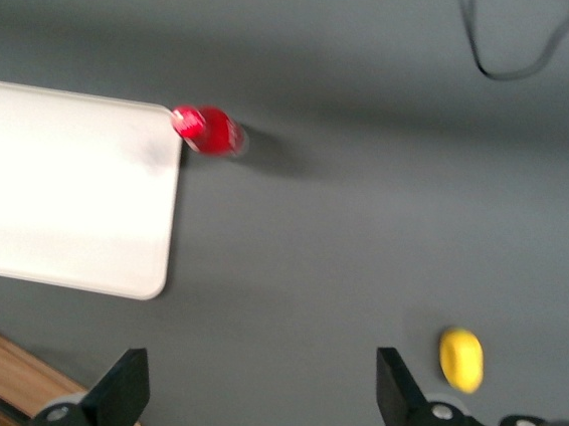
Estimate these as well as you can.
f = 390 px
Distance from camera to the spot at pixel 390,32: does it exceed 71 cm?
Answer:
No
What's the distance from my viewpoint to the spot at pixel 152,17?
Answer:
51.1 cm
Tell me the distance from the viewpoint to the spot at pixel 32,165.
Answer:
52.9 cm
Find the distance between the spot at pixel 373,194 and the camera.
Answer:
52.6 cm
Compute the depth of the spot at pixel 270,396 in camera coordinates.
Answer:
55.2 cm
